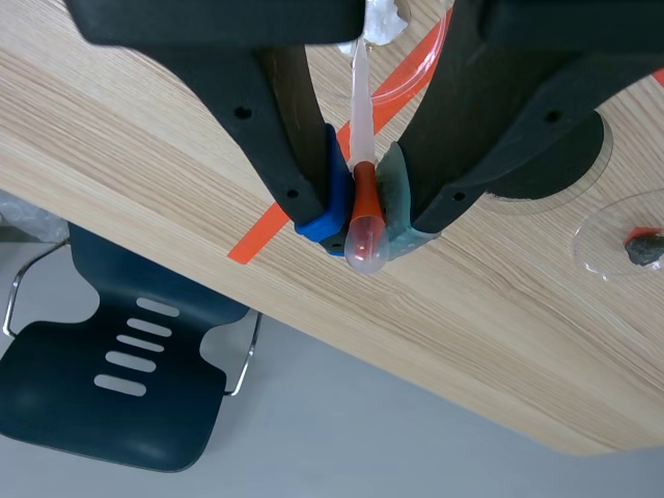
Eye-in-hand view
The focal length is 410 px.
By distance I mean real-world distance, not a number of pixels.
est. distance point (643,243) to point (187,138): 34.6 cm
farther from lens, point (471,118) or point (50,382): point (50,382)
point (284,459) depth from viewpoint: 89.5 cm
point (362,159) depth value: 12.1 cm
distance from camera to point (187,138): 29.4 cm
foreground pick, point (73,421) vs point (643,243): point (643,243)
